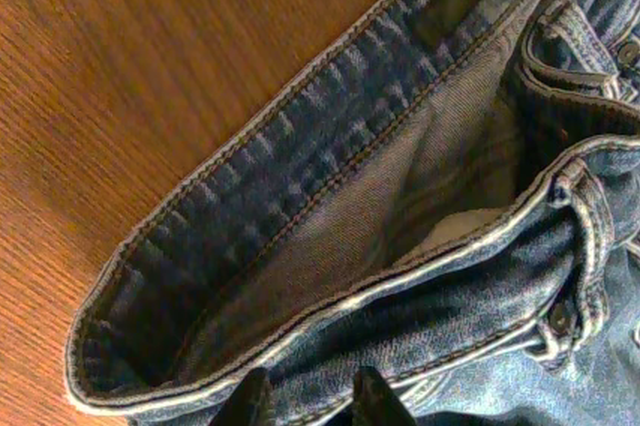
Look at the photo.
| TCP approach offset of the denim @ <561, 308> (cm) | 4.6 |
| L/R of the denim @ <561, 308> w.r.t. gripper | right |
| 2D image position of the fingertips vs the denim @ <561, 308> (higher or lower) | lower |
